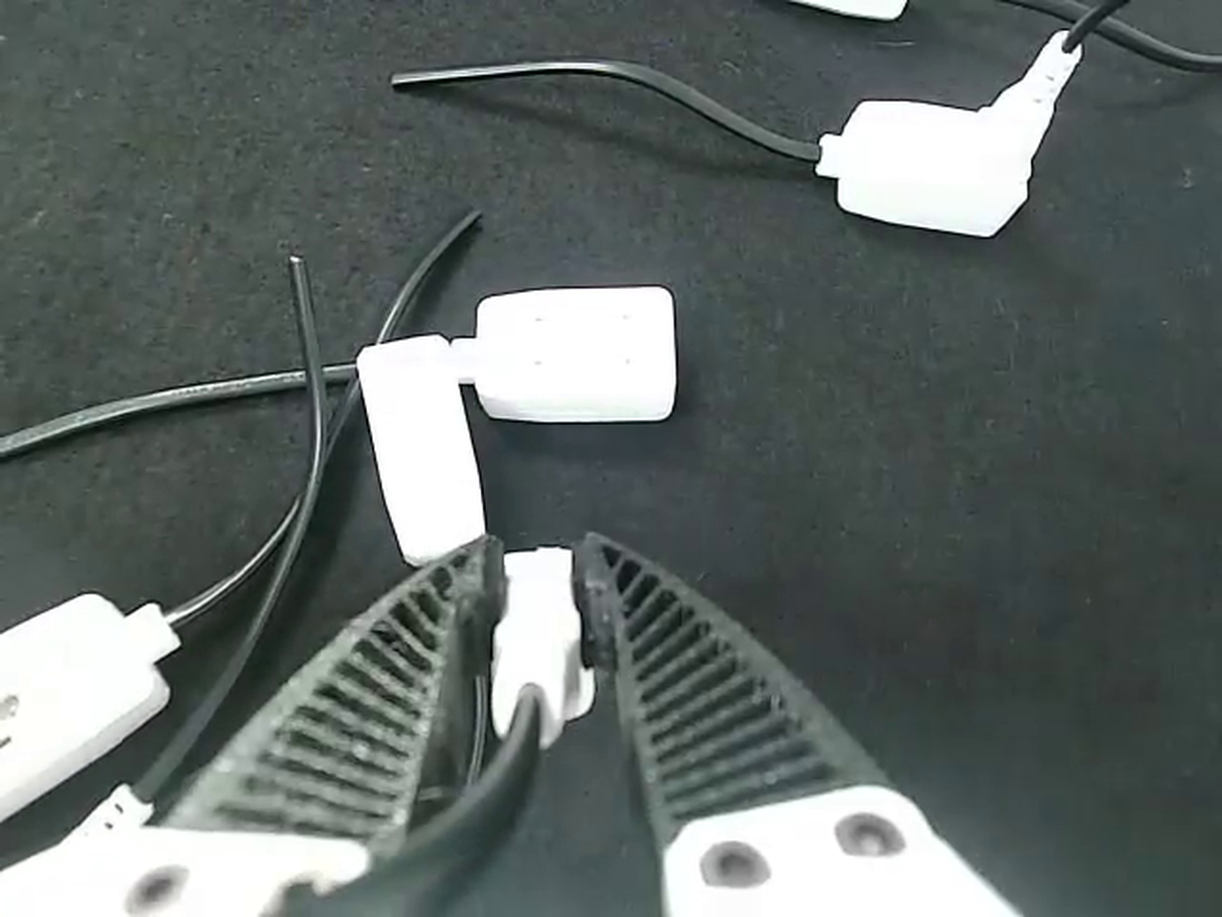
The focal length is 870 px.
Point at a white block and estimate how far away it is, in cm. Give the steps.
Pixel: (573, 354)
Edge pixels: (564, 289), (564, 423)
Size in the image = 423 − 289 = 134 px
Actual size ≈ 3.3 cm
Depth = focal length × actual size ÷ size in the image = 870 × 3.3 ÷ 134 = 21.4 cm
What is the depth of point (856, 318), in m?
0.24
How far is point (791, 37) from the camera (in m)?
0.27
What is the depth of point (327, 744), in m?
0.09
